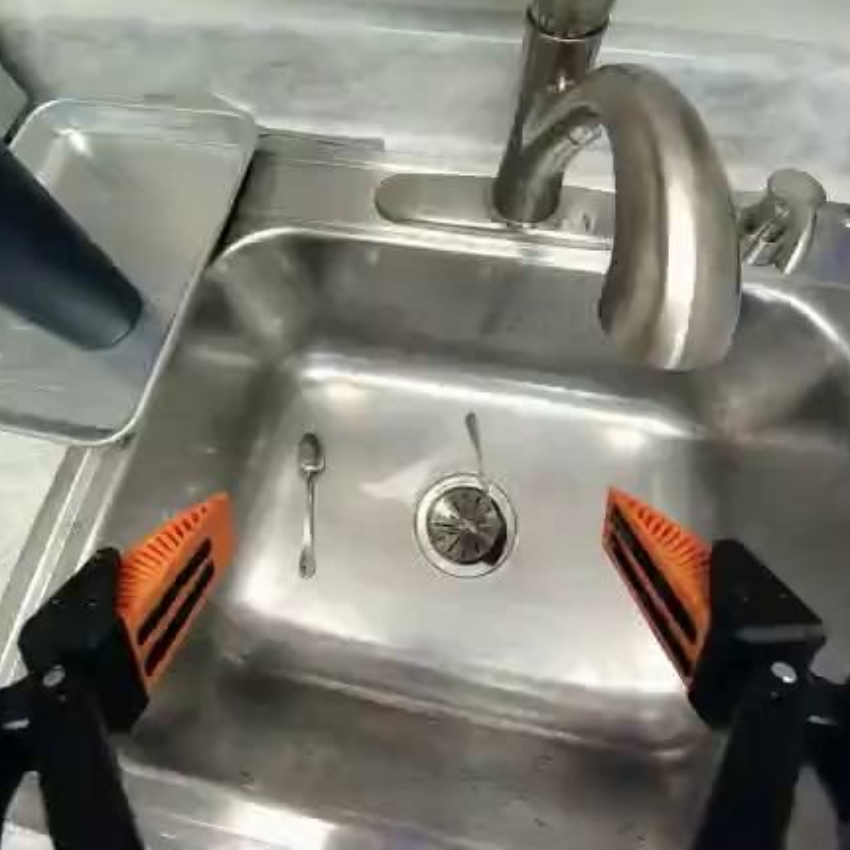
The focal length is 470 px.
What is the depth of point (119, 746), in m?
0.308
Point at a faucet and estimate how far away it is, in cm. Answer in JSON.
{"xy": [675, 277], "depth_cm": 17.3}
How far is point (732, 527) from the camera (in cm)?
47.9
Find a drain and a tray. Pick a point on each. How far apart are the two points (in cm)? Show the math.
Drain: pixel (464, 519), depth: about 54.9 cm
Tray: pixel (148, 178), depth: about 45.5 cm
Gap in the image plane: about 47.4 cm
Depth gap = 54.9 - 45.5 = 9.4 cm
Distance = sqrt(gap in the image plane^2 + depth gap^2) = sqrt(47.4^2 + 9.4^2) = 48.3 cm
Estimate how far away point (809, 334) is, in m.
0.389
